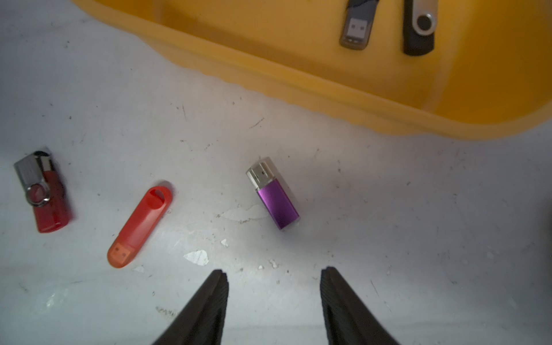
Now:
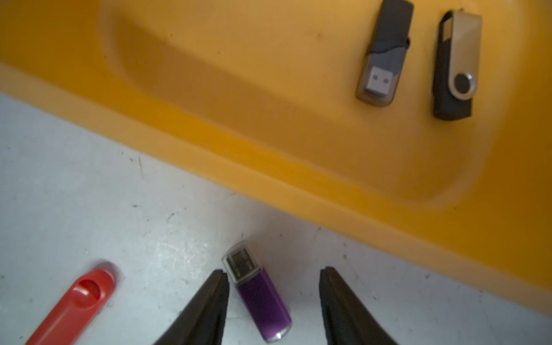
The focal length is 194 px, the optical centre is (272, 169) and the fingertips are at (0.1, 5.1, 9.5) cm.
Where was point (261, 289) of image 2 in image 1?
[275, 191]
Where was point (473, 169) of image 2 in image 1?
[439, 92]
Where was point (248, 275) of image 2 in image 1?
[265, 182]
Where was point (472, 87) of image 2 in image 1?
[433, 24]
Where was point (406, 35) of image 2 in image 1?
out of view
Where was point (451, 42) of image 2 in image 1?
out of view
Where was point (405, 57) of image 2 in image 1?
[376, 8]
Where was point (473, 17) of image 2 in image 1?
out of view
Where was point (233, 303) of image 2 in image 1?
[256, 208]
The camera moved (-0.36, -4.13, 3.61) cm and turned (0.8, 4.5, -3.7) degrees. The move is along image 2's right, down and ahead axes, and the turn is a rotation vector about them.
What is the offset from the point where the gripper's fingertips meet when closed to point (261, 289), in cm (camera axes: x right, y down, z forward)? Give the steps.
In image 1: (275, 191)
Lens distortion: small
With the camera's turn undone = (275, 191) rotated by (-0.8, -4.5, 3.7) degrees = (258, 193)
Disparity in y = 193 - 289 = -96 px
Pixels from centre = 193 - 169 = 24 px
Depth = (focal length × move down - pixels from centre × move ahead) / disparity = (194 × (-4.13) - 24 × 3.61) / (-96) = (-801.22 - 86.64) / (-96) = -887.86 / (-96) = 9.2 cm
Right of the camera ≈ -0.6 cm
Down from the camera ≈ 5.4 cm
From the fingertips = (right, down, depth) - fingertips = (-0.6, 5.4, 9.2) - (0.1, 5.1, 9.5) = (-0.7, 0.3, -0.3) cm
Between the fingers? yes
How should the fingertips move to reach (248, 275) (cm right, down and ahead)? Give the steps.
In image 1: (265, 182)
Lens distortion: small
With the camera's turn undone = (265, 182) rotated by (-0.8, -4.5, 3.7) degrees = (249, 184)
Disparity in y = 184 - 275 = -91 px
Pixels from centre = 184 - 169 = 15 px
Depth = (focal length × move down - pixels from centre × move ahead) / disparity = (194 × (-4.13) - 15 × 3.61) / (-91) = (-801.22 - 54.15) / (-91) = -855.37 / (-91) = 9.4 cm
Right of the camera ≈ -1.2 cm
Down from the camera ≈ 4.8 cm
From the fingertips = (right, down, depth) - fingertips = (-1.2, 4.8, 9.4) - (0.1, 5.1, 9.5) = (-1.3, -0.3, -0.1) cm
Between the fingers? yes
